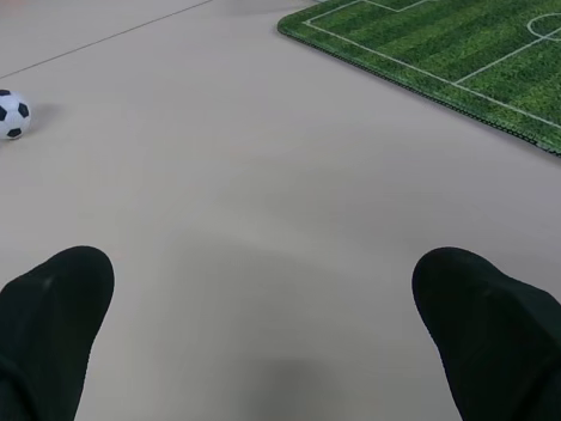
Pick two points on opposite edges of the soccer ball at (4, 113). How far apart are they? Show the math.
Real size ≈ 2.4 cm
Edges: (4, 90), (4, 139)
Size in the image = 139 - 90 = 49 px
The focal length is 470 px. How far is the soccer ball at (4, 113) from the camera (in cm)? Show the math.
Depth = focal length × real size / size in the image = 470 × 2.4 / 49 = 23.0 cm
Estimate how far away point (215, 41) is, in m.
0.29
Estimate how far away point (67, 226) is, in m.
0.18
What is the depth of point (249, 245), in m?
0.16
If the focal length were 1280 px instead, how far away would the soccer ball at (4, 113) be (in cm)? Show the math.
Depth = focal length × real size / size in the image = 1280 × 2.4 / 49 = 62.7 cm
